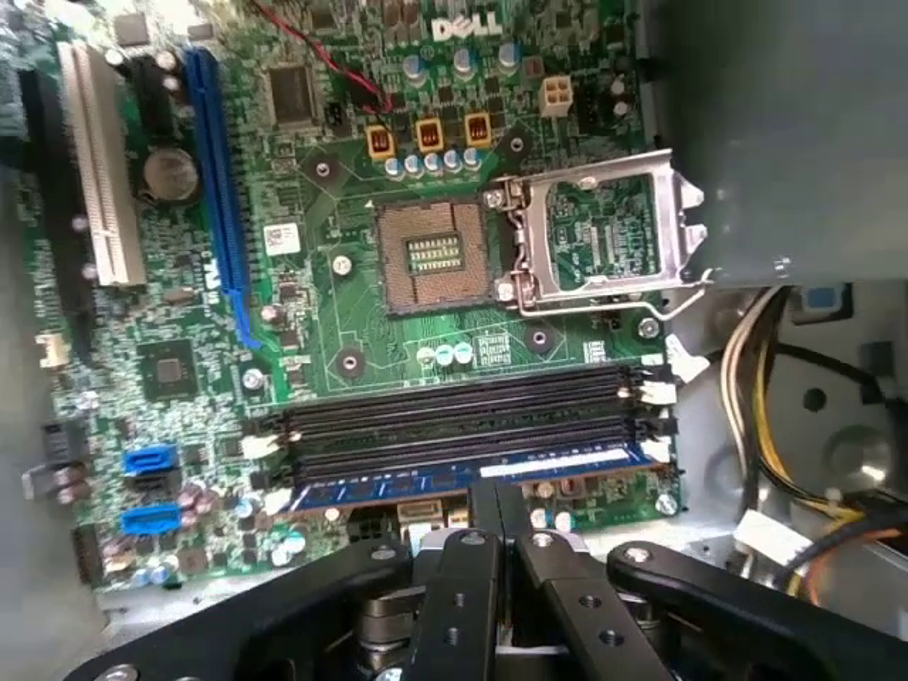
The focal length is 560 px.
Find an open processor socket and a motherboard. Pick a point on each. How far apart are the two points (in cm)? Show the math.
Open processor socket: at (433, 256), depth ≈ 21.7 cm
Motherboard: at (339, 325), depth ≈ 22.0 cm
Gap across the image ≈ 4.6 cm
Depth gap = 22.0 − 21.7 = 0.3 cm
Distance = √(gap across the image² + depth gap²) = √(4.6² + 0.3²) = 4.6 cm
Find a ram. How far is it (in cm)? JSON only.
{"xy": [369, 487], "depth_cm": 20.9}
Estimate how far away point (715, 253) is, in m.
0.188
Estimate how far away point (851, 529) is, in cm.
18.5
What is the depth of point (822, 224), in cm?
13.5
